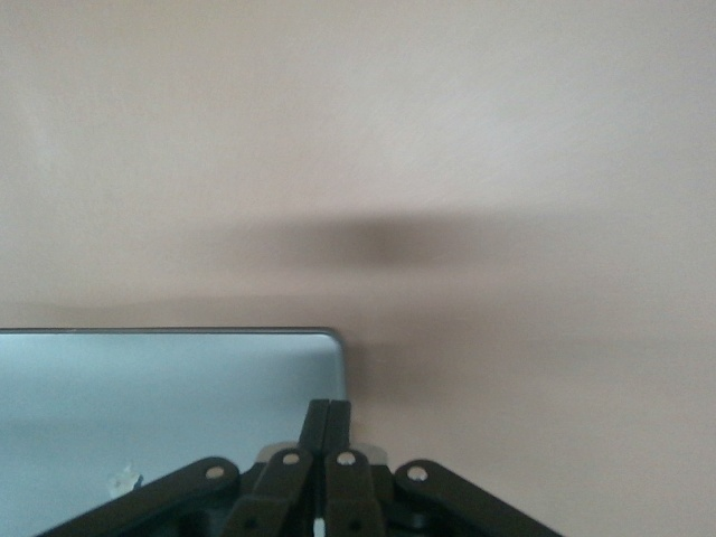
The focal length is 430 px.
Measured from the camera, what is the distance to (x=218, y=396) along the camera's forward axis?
27.0 cm

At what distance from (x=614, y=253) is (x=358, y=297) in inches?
5.50

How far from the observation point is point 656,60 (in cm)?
20.8

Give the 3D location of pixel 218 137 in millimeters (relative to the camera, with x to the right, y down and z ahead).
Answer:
(-81, -76, 246)

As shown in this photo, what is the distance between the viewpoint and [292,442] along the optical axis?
13.4cm

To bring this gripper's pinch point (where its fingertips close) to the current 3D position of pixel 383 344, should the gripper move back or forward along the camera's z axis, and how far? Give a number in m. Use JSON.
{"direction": "forward", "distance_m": 0.091}

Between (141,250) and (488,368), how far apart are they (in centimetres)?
22.1

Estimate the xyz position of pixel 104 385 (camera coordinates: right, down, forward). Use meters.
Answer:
(-0.169, 0.076, 0.283)

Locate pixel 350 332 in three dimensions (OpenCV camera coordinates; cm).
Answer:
(-0.6, 3.7, 25.7)

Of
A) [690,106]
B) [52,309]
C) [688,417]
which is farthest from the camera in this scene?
[52,309]

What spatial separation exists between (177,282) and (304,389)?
0.103 m

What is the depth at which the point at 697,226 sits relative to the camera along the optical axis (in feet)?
0.717

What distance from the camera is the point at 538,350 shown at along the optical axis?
0.796ft

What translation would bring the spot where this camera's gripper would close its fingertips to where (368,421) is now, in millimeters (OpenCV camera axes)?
(16, 33, 102)

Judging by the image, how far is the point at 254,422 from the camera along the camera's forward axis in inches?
10.60

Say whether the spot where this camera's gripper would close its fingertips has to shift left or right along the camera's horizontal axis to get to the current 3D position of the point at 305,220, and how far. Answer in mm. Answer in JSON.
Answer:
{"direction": "left", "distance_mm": 21}

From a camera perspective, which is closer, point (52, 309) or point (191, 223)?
point (191, 223)

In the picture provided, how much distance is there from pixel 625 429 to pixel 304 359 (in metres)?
0.188

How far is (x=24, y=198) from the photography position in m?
0.271

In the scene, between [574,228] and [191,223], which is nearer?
[574,228]

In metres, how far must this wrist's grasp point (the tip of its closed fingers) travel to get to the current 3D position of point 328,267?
0.107

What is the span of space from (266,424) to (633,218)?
23.9cm

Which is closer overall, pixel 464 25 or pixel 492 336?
pixel 464 25

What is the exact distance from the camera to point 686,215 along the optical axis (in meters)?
0.218

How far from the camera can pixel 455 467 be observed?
0.863ft

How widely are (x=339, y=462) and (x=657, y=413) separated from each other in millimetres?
213

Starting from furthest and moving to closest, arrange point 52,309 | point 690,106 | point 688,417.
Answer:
1. point 52,309
2. point 688,417
3. point 690,106
